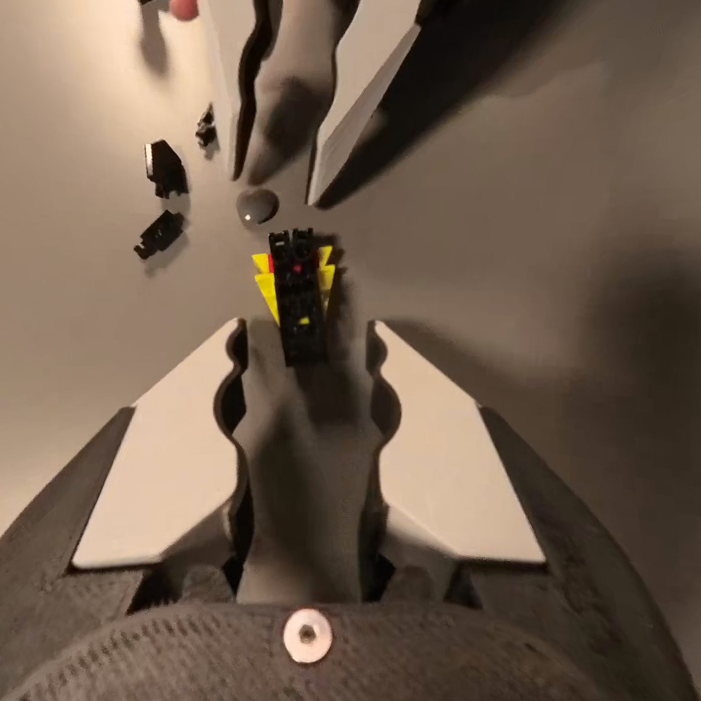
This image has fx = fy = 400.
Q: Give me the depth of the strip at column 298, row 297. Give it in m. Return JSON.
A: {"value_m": 0.142}
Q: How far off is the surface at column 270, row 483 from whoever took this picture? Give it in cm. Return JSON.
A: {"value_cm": 14.2}
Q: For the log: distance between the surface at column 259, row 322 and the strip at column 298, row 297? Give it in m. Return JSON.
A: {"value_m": 0.025}
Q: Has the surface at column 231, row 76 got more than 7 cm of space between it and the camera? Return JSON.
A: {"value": true}
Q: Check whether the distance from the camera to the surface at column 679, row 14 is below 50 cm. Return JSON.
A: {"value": true}
